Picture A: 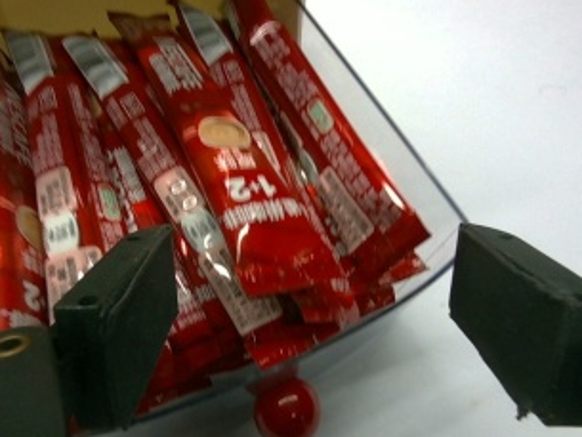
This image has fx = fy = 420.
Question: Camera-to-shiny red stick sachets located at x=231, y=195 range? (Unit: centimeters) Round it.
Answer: 11 centimeters

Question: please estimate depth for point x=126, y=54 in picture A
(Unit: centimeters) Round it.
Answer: 16 centimeters

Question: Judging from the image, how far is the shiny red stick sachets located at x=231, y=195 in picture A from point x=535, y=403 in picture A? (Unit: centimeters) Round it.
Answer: 8 centimeters

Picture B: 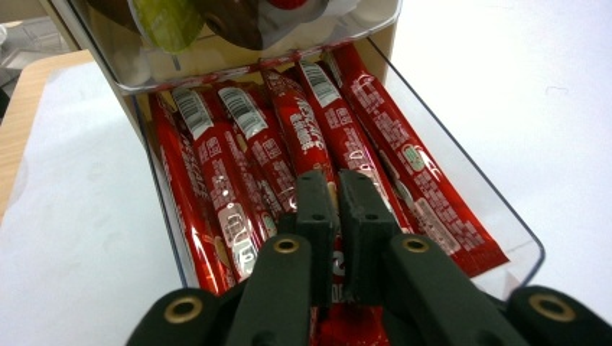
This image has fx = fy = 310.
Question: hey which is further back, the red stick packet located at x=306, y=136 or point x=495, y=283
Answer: point x=495, y=283

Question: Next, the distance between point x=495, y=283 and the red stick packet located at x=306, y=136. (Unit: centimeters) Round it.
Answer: 13 centimeters

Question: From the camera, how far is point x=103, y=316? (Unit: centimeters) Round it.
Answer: 16 centimeters

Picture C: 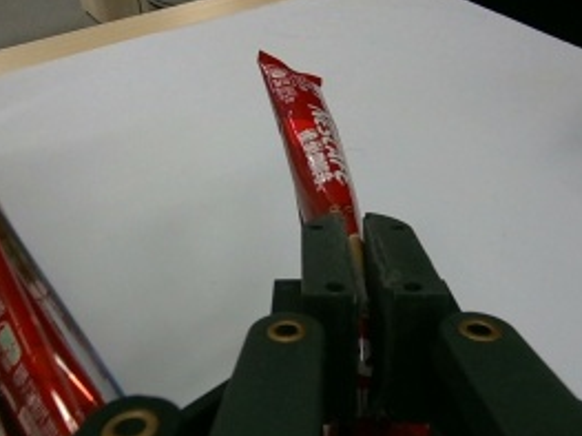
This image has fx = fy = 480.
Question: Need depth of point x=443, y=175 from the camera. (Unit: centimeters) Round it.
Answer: 29 centimeters

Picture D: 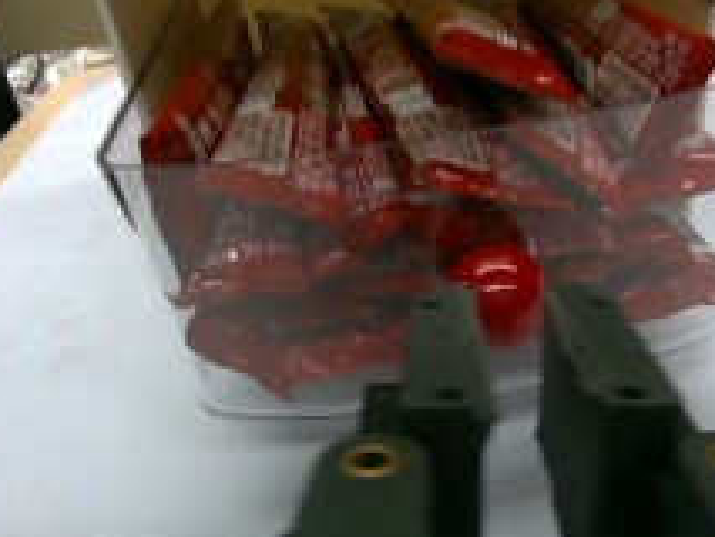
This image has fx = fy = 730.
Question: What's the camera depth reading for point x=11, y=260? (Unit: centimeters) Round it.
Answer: 27 centimeters

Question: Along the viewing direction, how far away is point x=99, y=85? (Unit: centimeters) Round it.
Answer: 41 centimeters

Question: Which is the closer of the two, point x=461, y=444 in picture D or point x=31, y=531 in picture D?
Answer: point x=461, y=444 in picture D

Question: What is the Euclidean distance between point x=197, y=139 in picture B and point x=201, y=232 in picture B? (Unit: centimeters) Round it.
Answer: 5 centimeters

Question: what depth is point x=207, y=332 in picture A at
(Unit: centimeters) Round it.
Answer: 11 centimeters

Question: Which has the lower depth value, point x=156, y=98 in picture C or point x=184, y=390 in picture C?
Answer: point x=184, y=390 in picture C

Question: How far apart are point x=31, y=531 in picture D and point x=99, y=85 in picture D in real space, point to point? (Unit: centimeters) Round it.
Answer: 29 centimeters

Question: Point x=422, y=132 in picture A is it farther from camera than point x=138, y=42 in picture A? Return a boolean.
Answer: true

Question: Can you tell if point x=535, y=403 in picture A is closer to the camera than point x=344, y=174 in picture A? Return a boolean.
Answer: true

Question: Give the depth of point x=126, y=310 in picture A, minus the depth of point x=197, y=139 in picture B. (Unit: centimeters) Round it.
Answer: -8 centimeters

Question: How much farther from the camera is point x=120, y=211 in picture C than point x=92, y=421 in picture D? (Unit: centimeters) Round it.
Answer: 7 centimeters

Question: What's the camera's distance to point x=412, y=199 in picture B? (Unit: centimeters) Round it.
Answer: 14 centimeters

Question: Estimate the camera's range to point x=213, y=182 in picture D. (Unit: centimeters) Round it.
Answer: 13 centimeters

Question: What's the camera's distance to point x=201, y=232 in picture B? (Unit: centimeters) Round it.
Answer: 12 centimeters

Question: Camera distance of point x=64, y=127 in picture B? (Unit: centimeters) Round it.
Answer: 26 centimeters

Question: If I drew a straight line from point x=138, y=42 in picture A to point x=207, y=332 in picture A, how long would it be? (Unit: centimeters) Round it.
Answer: 11 centimeters

